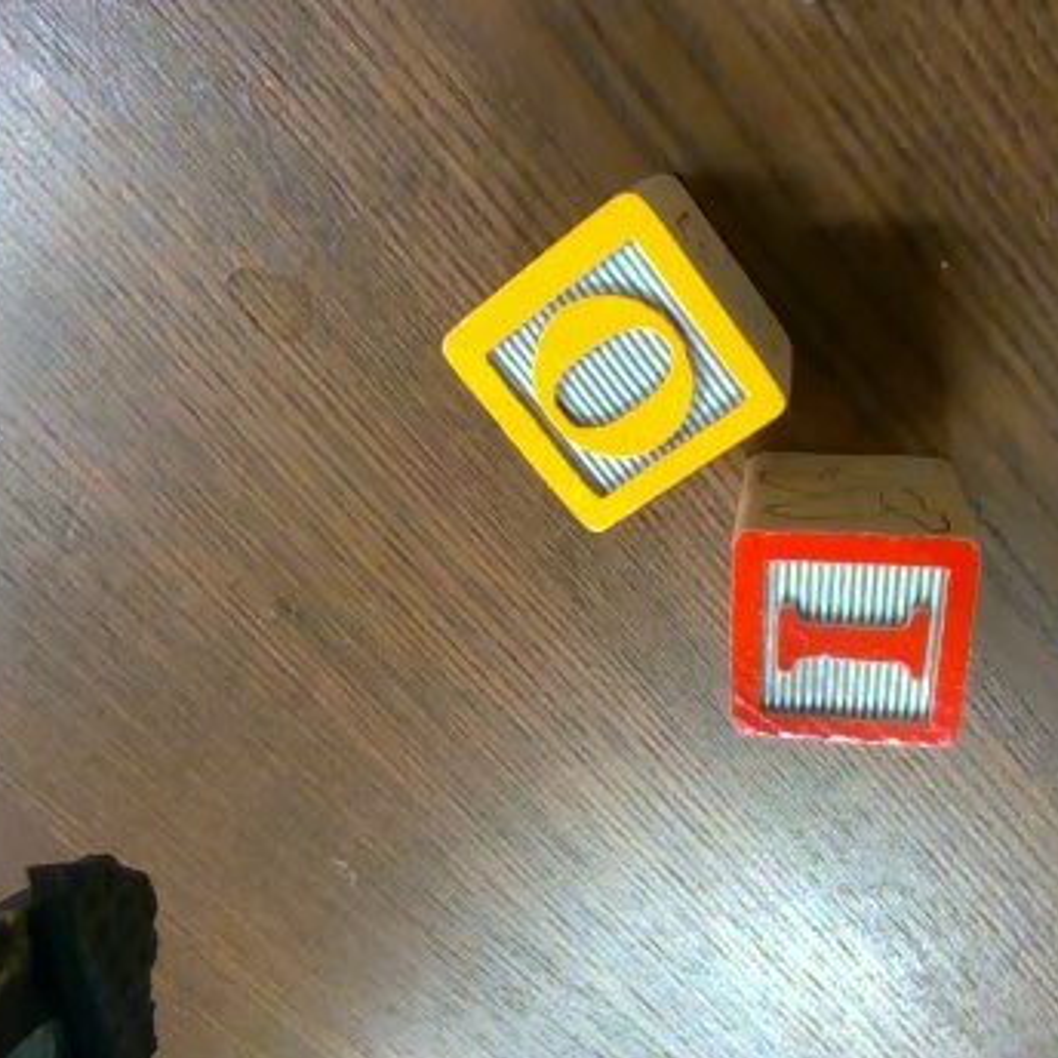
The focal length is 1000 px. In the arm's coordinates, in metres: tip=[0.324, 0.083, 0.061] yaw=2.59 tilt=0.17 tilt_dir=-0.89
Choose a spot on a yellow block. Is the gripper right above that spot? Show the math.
Yellow block: at (675, 293)
Going straight down, the gripper lands at: (708, 594)
Error right in the picture ≈ -0.003 m
Error up in the picture ≈ 0.051 m
Picture right, in the arm's axes = (cos(yaw), sin(yaw)) = (cos(2.59), sin(2.59)) = (-0.852, 0.524)
Picture up, in the arm's axes = (-sin(yaw), cos(yaw)) = (-0.524, -0.852)
Move = error right × picture right + error up × picture up = -0.003 × (-0.852, 0.524) + 0.051 × (-0.524, -0.852) = (-0.024, -0.045) m
Goal = tip + move = (0.324, 0.083) + (-0.024, -0.045) = (0.300, 0.038) m
Distance to move = √((-0.024)² + (-0.045)²) = 0.051 m
Lined up (within 0.02 m)? 0.051 ≥ 0.02, so no
